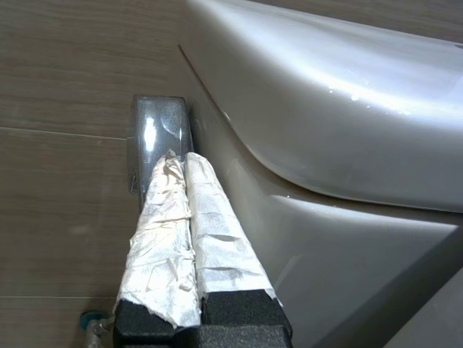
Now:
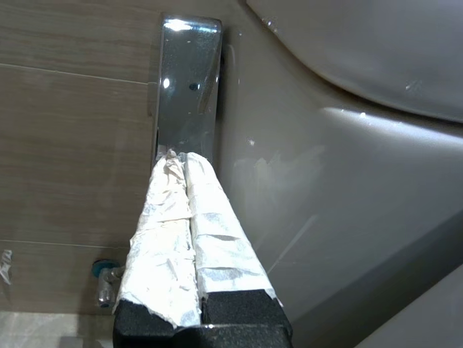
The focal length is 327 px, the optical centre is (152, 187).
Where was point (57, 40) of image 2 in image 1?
[42, 104]
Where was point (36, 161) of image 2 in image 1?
[22, 215]
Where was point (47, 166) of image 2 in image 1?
[33, 219]
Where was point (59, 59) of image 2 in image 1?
[43, 120]
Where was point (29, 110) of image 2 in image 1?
[15, 168]
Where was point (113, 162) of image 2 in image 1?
[98, 213]
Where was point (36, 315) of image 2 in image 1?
out of view
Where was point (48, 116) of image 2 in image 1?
[34, 172]
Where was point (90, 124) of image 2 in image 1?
[74, 178]
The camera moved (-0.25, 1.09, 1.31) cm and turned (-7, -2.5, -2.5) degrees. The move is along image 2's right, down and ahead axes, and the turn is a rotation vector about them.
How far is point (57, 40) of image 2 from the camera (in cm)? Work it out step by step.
In image 1: (42, 104)
Lens distortion: small
With the camera's turn undone = (42, 104) rotated by (7, 2.5, 2.5) degrees = (58, 57)
Shift in y = 57 − 40 = 17 px
Pixels from centre = 57 − 187 = -130 px
Depth = (focal length × move down − pixels from centre × move ahead) ÷ shift = (327 × 1.09 − (-130) × 1.31) ÷ 17 = (356.43 − (-170.3)) ÷ 17 = 526.73 ÷ 17 = 31.0 cm
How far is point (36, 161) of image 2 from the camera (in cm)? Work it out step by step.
In image 1: (22, 215)
Lens distortion: small
With the camera's turn undone = (22, 215) rotated by (7, 2.5, 2.5) degrees = (38, 170)
Shift in y = 170 − 161 = 9 px, too small to triangulate
Depth ≈ 41.9 cm
